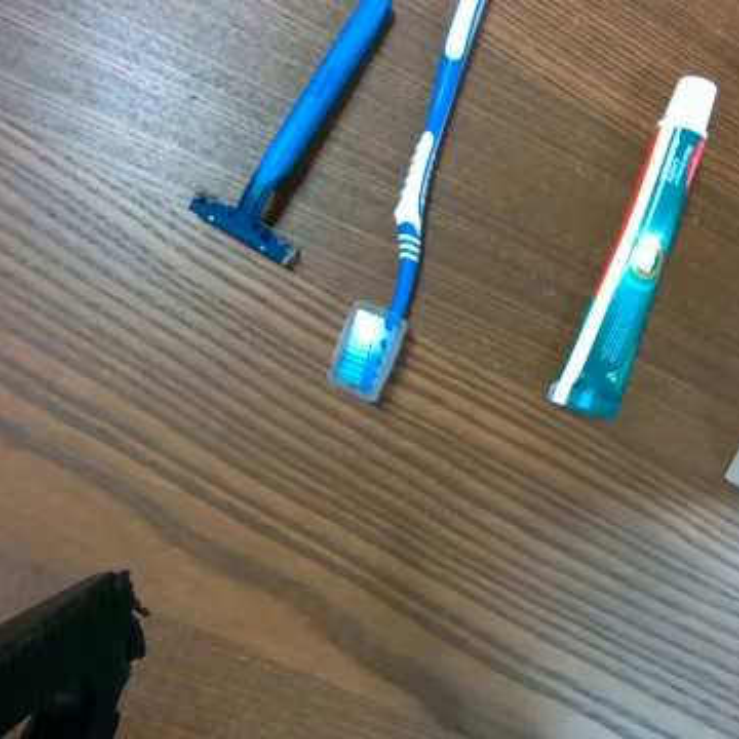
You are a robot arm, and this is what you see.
Estimate how far the blue toothbrush at 372,331 sits to the left or right of the gripper tips.
Left by 3 cm.
How far in front of the tool tip does the blue razor at 237,218 sit along the tool axis, ignoring sideways offset?
Around 18 cm.
Looking at the gripper, is the blue razor at 237,218 off to its left or its right?
Left.
Please tell me the depth of the blue toothbrush at 372,331 as seen from the camera.
Around 26 cm.
